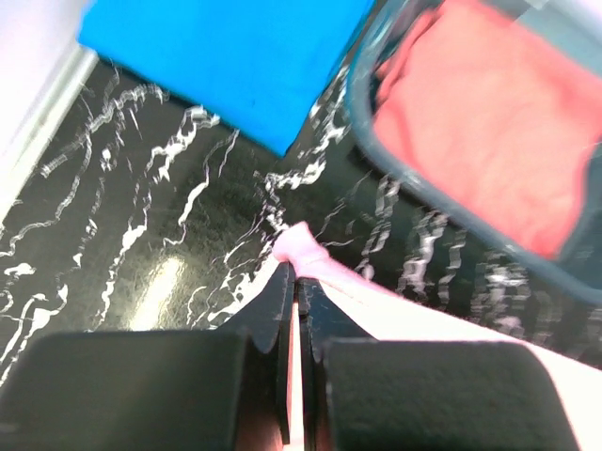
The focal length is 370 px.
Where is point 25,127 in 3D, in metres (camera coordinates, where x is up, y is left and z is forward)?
(0.097, 0.265, 0.347)

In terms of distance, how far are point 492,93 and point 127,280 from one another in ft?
1.399

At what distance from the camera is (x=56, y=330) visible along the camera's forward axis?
1.110 ft

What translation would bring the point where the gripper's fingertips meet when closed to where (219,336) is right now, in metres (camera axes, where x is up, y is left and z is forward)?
(0.009, 0.006, -0.114)

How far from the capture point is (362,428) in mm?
29

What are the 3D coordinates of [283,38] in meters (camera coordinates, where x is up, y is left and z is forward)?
(0.193, 0.019, 0.369)

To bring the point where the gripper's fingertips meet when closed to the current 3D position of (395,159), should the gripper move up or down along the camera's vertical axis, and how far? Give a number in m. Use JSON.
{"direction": "up", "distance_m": 0.081}

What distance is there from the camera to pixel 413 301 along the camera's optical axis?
39.9 cm

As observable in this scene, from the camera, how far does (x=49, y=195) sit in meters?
0.346

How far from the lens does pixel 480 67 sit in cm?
39.2

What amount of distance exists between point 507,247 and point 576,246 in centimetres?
13.7

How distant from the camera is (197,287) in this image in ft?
1.190

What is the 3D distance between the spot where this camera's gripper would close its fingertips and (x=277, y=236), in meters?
0.231

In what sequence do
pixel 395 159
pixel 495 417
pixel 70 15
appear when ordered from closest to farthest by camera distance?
pixel 495 417 < pixel 395 159 < pixel 70 15

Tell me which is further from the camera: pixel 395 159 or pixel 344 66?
pixel 344 66

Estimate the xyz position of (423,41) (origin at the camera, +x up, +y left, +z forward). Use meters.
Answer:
(0.198, -0.128, 0.384)

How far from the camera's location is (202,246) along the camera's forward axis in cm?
36.7

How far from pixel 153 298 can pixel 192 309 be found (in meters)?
0.038

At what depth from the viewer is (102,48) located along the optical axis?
34.5cm

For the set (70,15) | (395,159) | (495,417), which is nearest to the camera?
(495,417)

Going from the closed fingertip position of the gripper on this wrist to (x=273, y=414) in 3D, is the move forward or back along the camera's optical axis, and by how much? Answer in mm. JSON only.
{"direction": "back", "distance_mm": 88}

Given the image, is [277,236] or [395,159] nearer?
[395,159]

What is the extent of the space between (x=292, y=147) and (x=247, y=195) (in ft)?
0.231

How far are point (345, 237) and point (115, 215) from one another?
232mm

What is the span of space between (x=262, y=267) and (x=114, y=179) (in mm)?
169

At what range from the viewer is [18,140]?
34.5 cm

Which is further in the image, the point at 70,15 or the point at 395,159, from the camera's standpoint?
the point at 70,15
